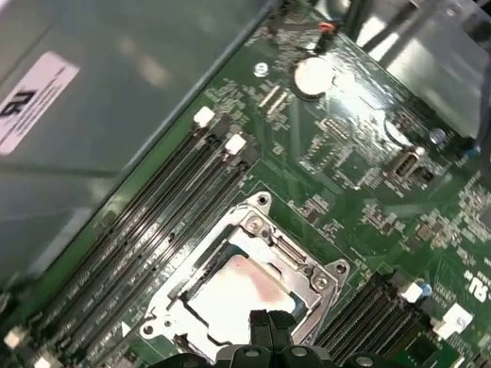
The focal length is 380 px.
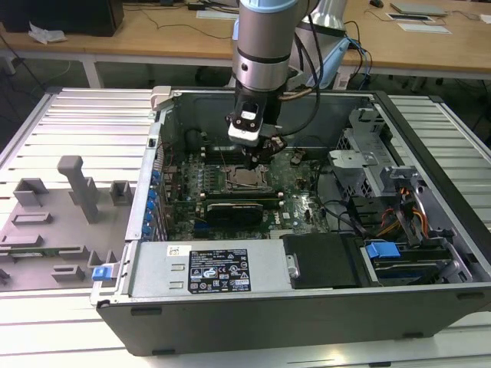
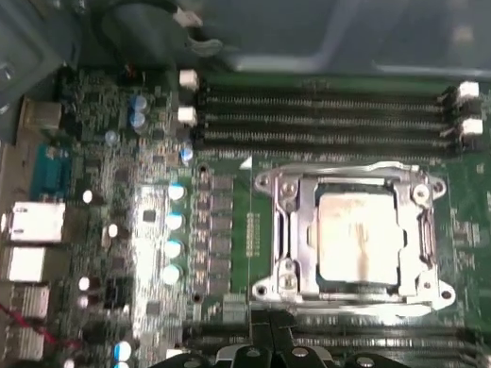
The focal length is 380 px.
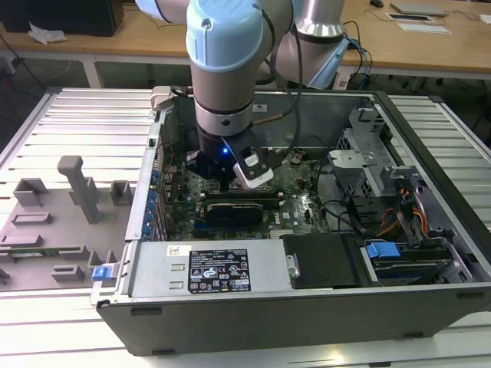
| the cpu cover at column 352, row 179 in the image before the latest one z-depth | 20 centimetres. |
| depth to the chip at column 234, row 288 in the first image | 19 centimetres. |
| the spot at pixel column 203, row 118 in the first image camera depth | 18 centimetres. |
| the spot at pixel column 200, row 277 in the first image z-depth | 20 centimetres. |
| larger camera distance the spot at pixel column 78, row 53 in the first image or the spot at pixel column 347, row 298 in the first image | The spot at pixel column 347, row 298 in the first image. |
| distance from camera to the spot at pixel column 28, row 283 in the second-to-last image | 17 centimetres. |
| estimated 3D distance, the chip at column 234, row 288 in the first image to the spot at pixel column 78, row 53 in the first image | 14 centimetres. |
